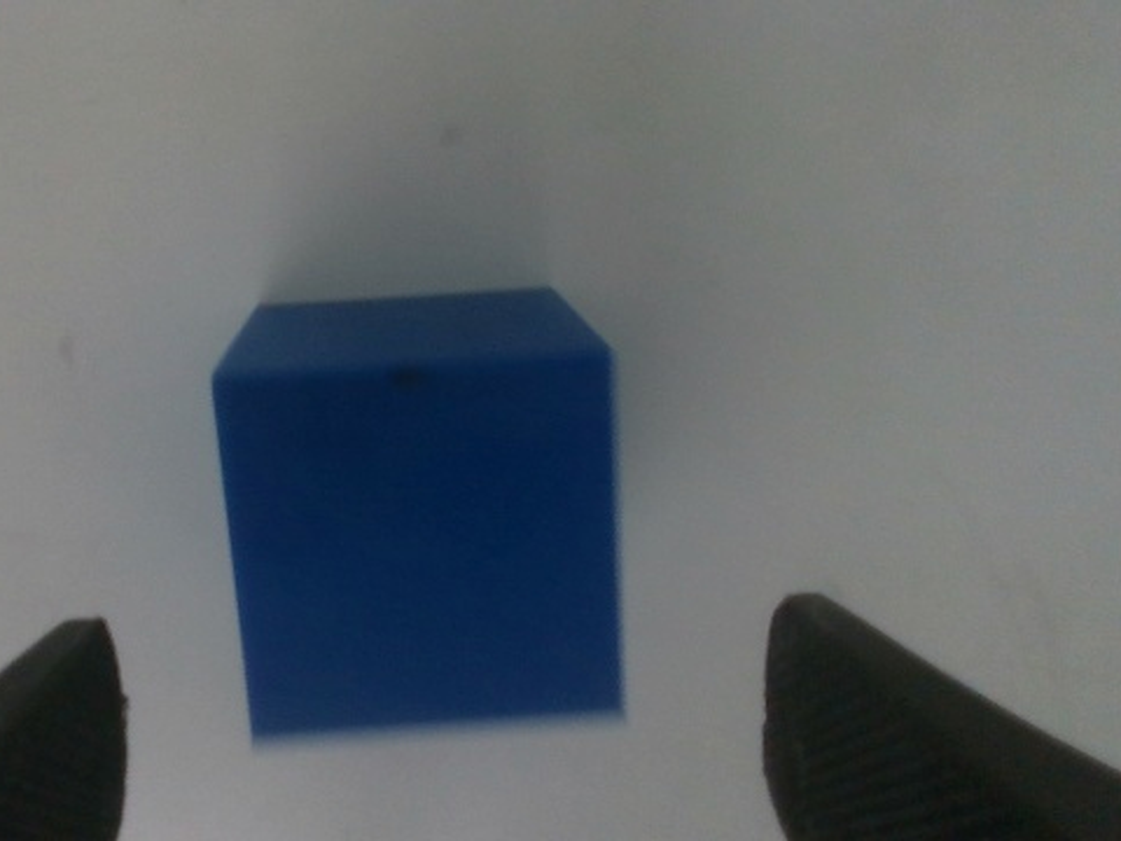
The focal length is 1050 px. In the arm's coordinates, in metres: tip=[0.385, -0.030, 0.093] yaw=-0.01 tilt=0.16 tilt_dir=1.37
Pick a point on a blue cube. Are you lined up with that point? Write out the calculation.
Blue cube: at (423, 508)
Spot straight below the gripper: (452, 613)
Error right in the picture ≈ -0.003 m
Error up in the picture ≈ 0.014 m
Picture right, in the arm's axes = (cos(yaw), sin(yaw)) = (cos(-0.01), sin(-0.01)) = (1.000, -0.010)
Picture up, in the arm's axes = (-sin(yaw), cos(yaw)) = (0.010, 1.000)
Move = error right × picture right + error up × picture up = -0.003 × (1.000, -0.010) + 0.014 × (0.010, 1.000) = (-0.003, 0.014) m
Goal = tip + move = (0.385, -0.030) + (-0.003, 0.014) = (0.382, -0.016) m
Distance to move = √((-0.003)² + 0.014²) = 0.014 m
Lined up (within 0.02 m)? 0.014 < 0.02, so yes
